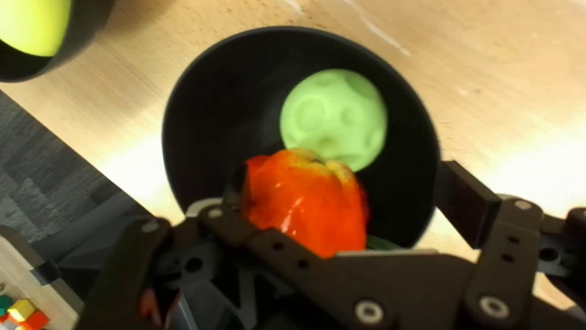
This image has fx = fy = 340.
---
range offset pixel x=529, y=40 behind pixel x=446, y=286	115 millimetres
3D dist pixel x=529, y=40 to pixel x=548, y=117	48 millimetres
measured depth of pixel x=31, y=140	1461 millimetres
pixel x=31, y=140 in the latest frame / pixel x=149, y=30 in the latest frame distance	1563 millimetres
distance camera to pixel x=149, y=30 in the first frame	278 millimetres
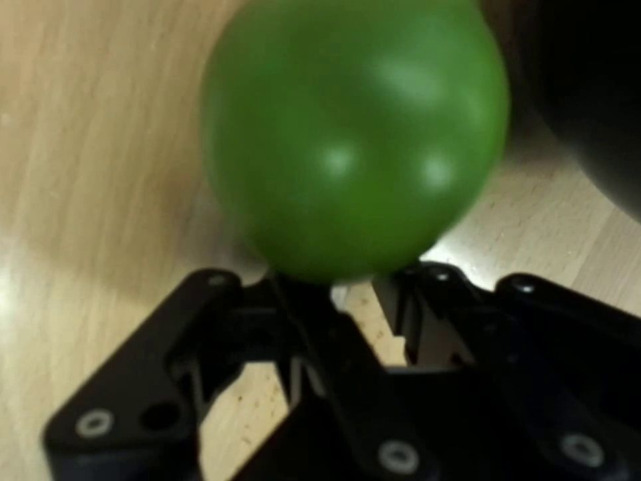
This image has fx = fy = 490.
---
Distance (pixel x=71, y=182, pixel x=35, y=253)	22 millimetres
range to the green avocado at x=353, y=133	102 millimetres
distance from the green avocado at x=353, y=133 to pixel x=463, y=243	99 millimetres
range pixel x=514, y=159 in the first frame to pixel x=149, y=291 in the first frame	227 millimetres
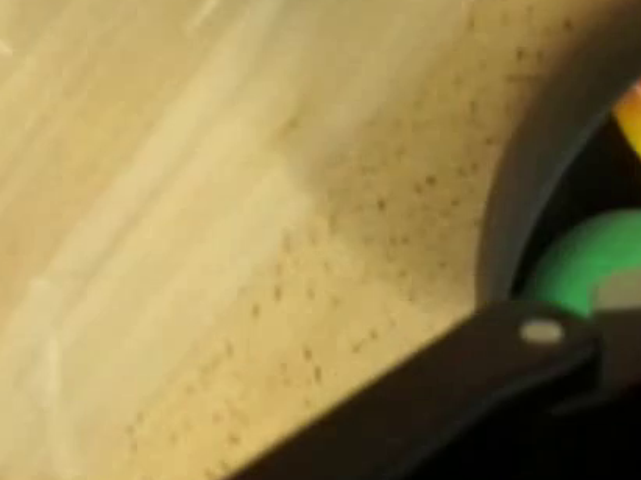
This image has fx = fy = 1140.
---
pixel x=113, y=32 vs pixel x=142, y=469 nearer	pixel x=113, y=32
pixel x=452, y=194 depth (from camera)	292 millimetres
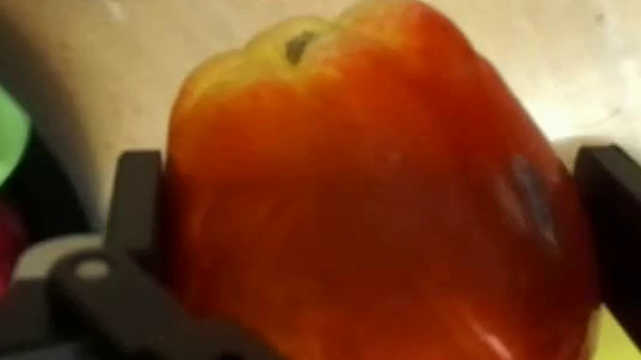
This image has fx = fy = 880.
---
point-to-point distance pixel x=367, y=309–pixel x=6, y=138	123 millimetres
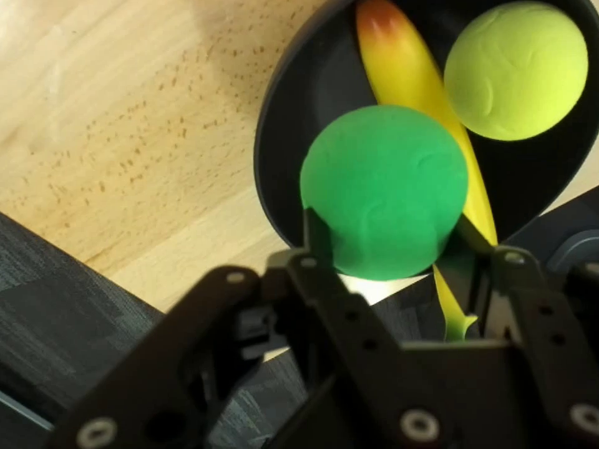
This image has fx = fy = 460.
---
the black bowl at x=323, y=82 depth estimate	242 millimetres
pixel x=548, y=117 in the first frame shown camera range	205 millimetres
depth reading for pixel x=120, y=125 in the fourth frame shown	270 millimetres
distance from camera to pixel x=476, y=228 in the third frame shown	297 millimetres
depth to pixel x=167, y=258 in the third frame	290 millimetres
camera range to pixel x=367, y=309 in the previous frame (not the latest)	128 millimetres
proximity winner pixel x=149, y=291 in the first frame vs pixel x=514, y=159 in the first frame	pixel x=149, y=291 in the first frame
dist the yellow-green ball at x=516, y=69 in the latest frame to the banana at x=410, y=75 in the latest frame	49 millimetres
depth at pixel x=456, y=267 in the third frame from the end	302 millimetres
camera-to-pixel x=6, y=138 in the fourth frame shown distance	212 millimetres
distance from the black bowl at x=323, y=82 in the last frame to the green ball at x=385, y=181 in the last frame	117 millimetres
